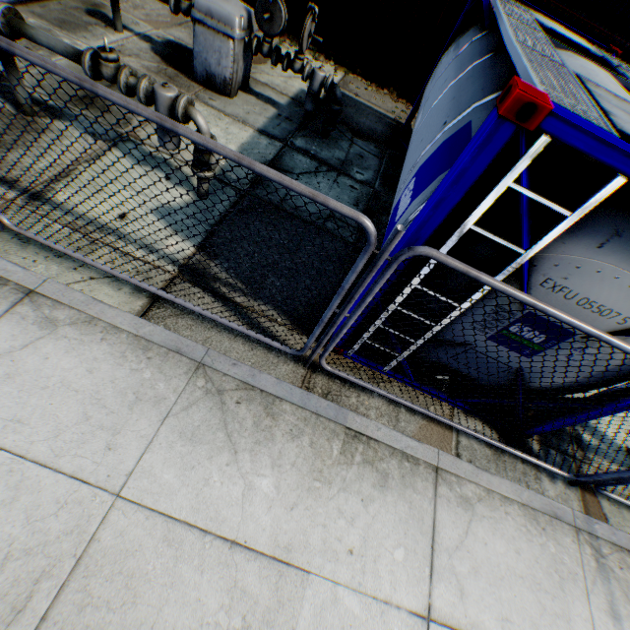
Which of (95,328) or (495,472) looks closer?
(95,328)

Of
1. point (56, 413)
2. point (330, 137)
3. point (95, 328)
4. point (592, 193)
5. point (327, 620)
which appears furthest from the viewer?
point (330, 137)

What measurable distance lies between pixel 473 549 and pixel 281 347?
9.58 feet

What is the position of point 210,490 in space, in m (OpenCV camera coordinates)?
(-0.95, 1.58, 2.84)

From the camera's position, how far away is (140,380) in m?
3.15

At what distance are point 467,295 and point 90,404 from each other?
3.57 m

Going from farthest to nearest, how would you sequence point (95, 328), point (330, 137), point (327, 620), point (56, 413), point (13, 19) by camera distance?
point (330, 137) > point (13, 19) > point (95, 328) > point (56, 413) > point (327, 620)

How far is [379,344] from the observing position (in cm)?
364

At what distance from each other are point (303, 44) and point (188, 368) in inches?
238

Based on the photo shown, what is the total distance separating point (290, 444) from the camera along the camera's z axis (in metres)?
3.27

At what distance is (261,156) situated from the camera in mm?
5840

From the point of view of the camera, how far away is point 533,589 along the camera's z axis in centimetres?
324

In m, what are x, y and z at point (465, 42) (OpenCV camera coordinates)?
(2.62, -4.75, 5.50)

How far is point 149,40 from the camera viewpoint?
270 inches

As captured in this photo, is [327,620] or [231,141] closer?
[327,620]

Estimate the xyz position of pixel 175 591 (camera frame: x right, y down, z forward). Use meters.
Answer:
(-1.07, 2.13, 2.43)

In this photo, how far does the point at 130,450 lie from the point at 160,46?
831 centimetres

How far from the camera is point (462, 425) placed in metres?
3.81

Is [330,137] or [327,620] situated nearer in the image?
[327,620]

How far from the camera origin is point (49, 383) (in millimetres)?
2902

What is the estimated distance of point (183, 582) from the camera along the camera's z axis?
2469 mm

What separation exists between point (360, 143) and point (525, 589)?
802cm

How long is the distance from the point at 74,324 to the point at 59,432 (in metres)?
1.09
